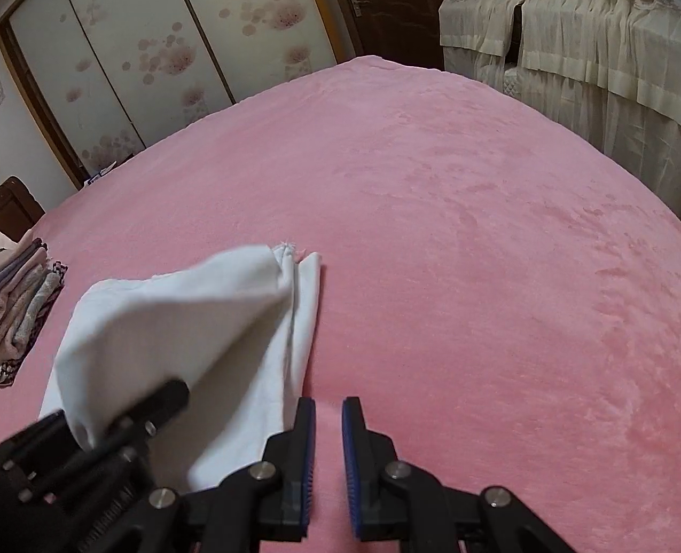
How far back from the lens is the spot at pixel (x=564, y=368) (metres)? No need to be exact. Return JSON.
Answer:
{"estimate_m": 0.14}
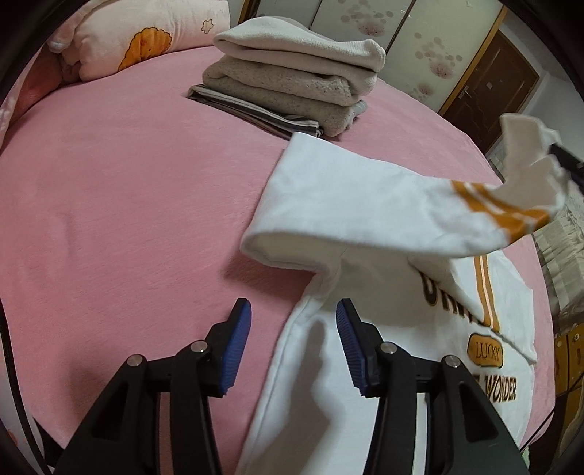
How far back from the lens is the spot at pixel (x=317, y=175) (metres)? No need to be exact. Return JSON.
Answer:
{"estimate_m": 0.19}
